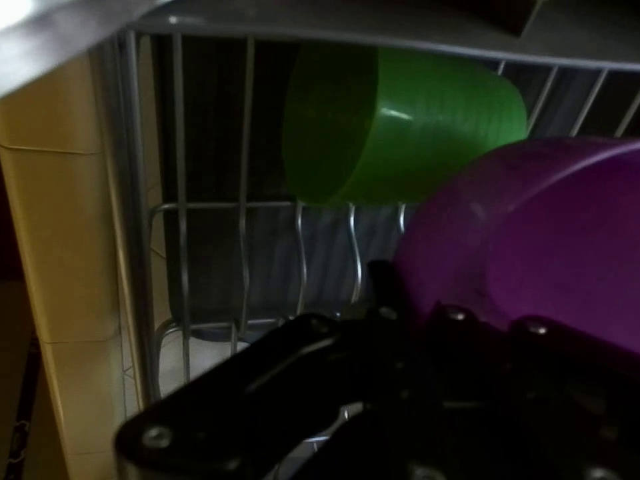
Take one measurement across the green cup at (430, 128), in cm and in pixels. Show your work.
True span: about 10.0 cm
Endpoints: (283, 122), (528, 133)
Span in pixels = sqrt((528 - 283)^2 + (133 - 122)^2) = 245 px
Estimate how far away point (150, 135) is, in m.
0.226
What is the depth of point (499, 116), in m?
0.187
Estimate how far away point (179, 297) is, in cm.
28.9
